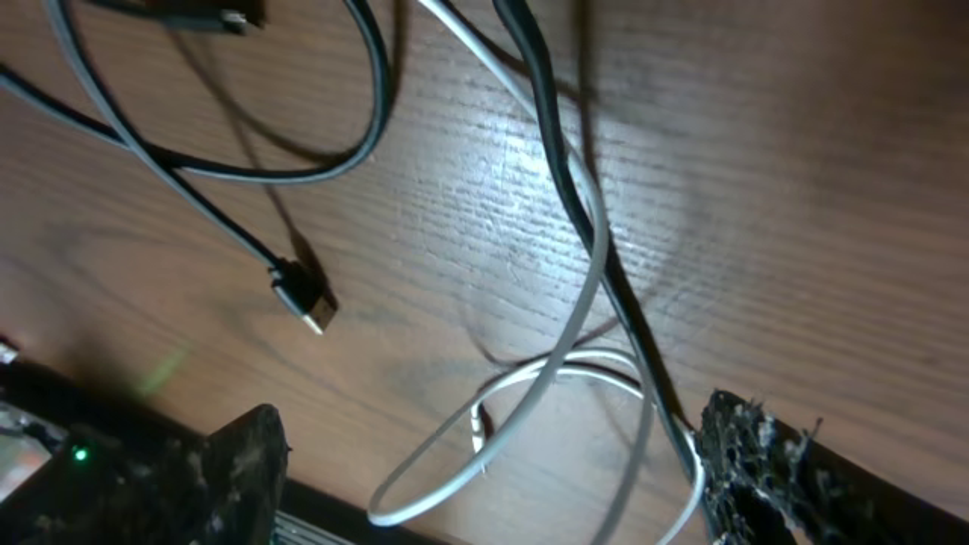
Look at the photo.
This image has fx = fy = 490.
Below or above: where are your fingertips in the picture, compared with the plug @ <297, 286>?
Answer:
below
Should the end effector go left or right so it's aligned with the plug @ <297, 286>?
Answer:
left
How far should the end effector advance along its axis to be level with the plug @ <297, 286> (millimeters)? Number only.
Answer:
102
